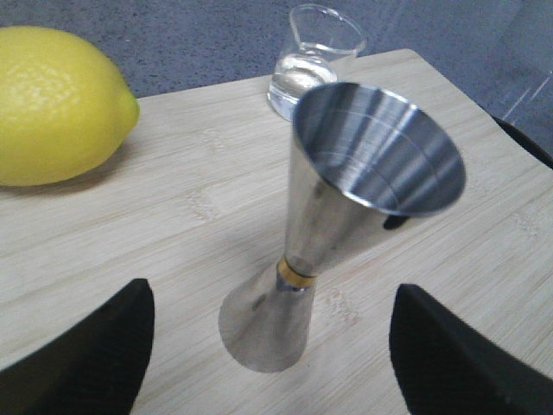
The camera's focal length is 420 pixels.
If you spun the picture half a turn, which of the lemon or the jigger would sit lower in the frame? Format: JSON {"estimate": "the lemon"}
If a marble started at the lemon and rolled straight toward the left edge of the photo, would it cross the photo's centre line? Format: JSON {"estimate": "no"}
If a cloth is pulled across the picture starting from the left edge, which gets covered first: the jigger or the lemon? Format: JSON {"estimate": "the lemon"}
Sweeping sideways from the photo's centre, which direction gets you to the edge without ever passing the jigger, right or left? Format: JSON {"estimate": "left"}
